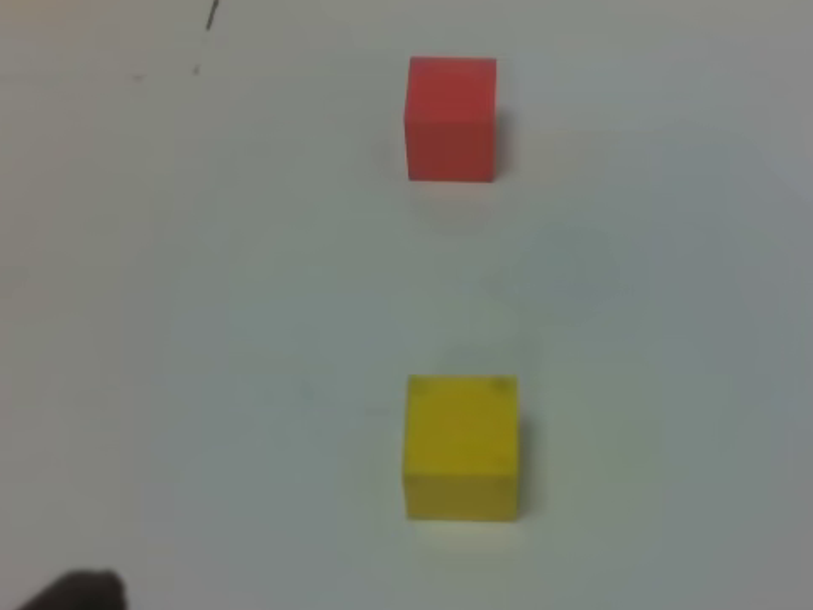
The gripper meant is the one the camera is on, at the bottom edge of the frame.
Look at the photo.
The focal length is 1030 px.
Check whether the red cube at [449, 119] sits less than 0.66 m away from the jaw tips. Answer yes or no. yes
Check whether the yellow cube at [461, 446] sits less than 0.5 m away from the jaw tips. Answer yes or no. yes
